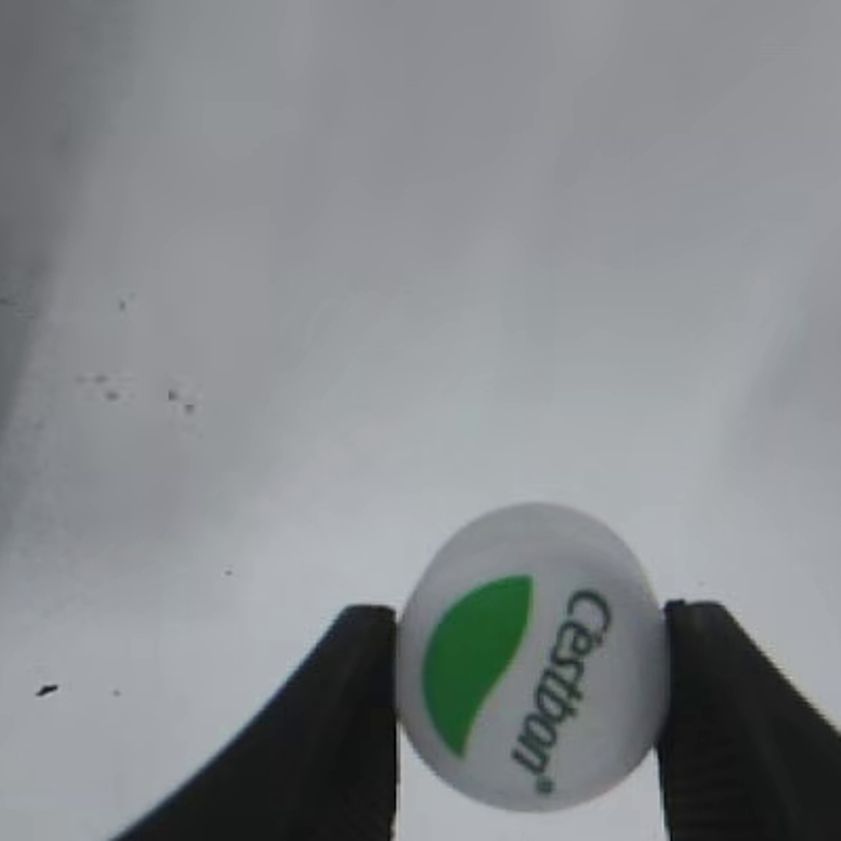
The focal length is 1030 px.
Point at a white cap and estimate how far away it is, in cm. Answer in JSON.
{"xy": [532, 665], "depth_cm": 10.9}
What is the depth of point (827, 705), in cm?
18.4
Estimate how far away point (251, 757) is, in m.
0.085
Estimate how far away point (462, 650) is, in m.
0.108
